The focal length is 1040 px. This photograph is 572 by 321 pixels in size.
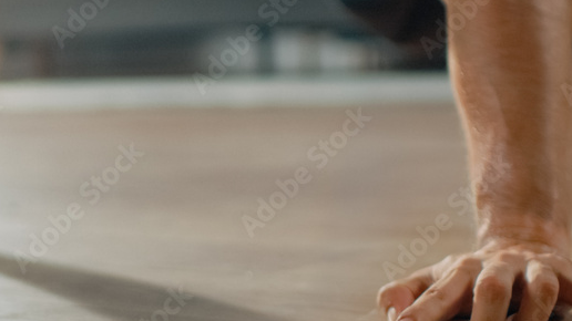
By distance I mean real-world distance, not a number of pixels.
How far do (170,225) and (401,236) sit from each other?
275 mm

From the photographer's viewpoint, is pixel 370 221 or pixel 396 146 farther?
pixel 396 146

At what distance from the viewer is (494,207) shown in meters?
0.75

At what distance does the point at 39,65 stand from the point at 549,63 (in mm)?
4138

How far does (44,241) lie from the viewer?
112 centimetres

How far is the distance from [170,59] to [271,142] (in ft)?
7.35

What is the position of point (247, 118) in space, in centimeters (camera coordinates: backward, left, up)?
(-305, 11, 12)

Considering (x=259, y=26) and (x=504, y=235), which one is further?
(x=259, y=26)

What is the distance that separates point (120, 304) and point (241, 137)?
1676 mm

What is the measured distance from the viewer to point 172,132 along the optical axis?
105 inches

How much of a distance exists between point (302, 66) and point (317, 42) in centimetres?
12

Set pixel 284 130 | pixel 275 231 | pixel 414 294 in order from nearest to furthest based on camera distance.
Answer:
1. pixel 414 294
2. pixel 275 231
3. pixel 284 130

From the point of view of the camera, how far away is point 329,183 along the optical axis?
1.64 meters

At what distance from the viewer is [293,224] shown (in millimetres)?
1230

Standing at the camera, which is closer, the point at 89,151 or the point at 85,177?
the point at 85,177

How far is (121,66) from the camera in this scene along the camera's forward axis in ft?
14.8

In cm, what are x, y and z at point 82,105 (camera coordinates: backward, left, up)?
(-378, 75, 20)

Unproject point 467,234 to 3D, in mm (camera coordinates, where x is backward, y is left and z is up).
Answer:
(-1173, -199, -81)

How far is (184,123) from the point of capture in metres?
2.97

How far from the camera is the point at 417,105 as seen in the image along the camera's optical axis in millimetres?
3503

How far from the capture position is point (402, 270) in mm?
955

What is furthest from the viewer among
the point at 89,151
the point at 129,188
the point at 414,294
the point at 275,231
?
the point at 89,151

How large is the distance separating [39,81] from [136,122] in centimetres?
175
